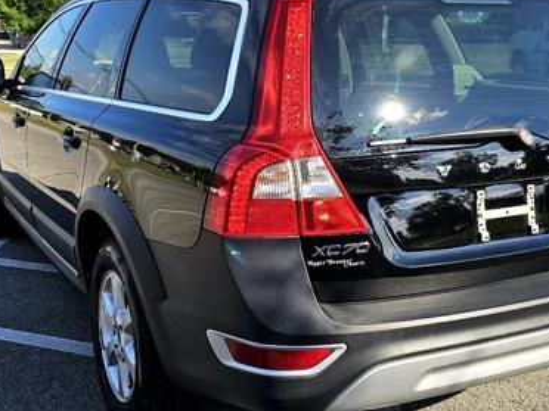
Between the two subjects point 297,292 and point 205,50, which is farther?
point 205,50

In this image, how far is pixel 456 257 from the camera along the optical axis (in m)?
2.57

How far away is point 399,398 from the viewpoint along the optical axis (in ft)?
8.07

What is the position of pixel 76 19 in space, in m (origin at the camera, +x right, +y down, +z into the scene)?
(-1.07, -1.01, 4.33)

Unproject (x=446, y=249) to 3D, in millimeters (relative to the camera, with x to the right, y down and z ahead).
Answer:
(564, 145, 2563)

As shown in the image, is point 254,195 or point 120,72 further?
point 120,72

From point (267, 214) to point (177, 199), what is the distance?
403mm

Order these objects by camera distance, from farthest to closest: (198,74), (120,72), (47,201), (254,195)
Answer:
(47,201), (120,72), (198,74), (254,195)

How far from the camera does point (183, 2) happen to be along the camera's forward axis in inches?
122

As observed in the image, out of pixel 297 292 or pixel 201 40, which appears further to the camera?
pixel 201 40

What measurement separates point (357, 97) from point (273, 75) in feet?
0.91

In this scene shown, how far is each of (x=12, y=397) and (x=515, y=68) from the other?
99.3 inches

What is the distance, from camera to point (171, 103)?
2.90 meters

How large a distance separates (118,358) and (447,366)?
1.41 meters

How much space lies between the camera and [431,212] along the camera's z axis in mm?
2528

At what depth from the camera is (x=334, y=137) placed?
2.42m

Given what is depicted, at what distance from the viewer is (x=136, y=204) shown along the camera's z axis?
294cm

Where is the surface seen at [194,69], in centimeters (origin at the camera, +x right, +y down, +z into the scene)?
(-29, -48, 284)

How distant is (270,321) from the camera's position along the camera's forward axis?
2325mm

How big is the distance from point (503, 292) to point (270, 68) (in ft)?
3.51

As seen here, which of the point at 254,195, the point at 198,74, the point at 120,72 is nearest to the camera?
the point at 254,195

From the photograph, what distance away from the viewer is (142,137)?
2947 millimetres

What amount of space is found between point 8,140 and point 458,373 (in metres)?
3.62
